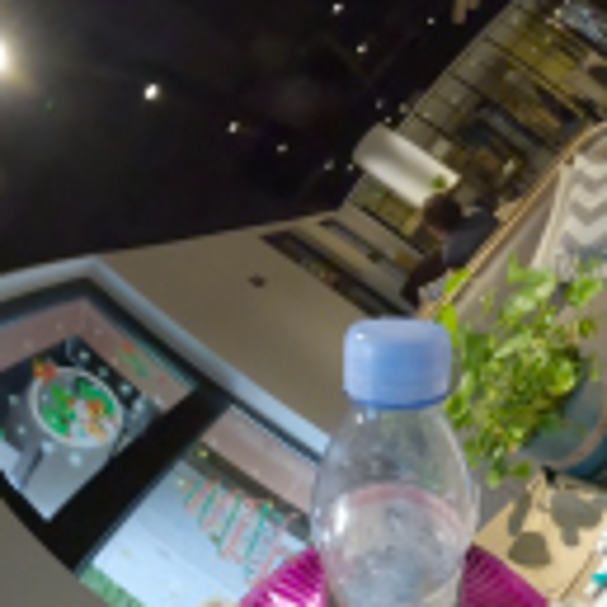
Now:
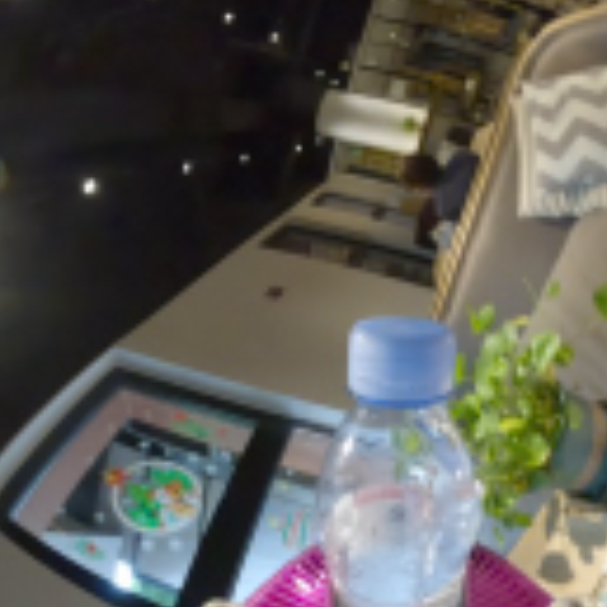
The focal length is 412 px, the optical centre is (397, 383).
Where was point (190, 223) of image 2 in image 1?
[209, 184]
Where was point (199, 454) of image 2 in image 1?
[132, 388]
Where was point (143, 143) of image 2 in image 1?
[206, 87]
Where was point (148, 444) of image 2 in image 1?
[87, 357]
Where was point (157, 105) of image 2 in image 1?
[234, 60]
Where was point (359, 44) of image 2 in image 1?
[425, 94]
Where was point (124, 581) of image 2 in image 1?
[13, 472]
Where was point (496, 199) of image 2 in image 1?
[512, 249]
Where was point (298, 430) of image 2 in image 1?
[234, 408]
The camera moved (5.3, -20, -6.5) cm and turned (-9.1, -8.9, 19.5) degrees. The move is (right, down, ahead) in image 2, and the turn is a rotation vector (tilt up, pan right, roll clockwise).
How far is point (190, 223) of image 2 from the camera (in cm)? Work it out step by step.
In image 1: (209, 184)
Lens distortion: too large to triangulate
Estimated depth ≈ 264.0 cm
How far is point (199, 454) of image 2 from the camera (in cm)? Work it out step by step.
In image 1: (132, 388)
Lens distortion: too large to triangulate
Estimated depth ≈ 157.8 cm
